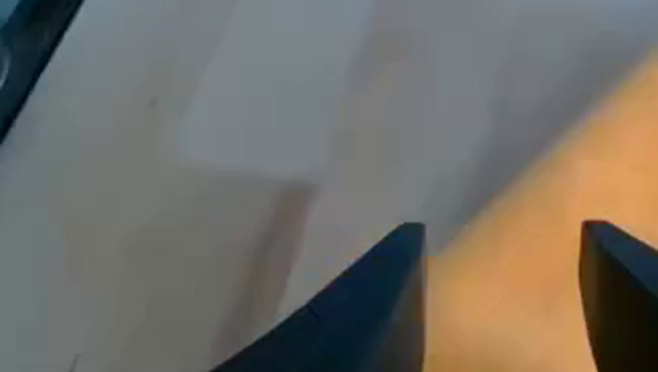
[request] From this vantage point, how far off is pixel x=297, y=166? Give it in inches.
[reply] 7.0
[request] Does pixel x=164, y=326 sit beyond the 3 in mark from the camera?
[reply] yes
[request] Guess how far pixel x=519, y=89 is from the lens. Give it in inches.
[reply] 6.9
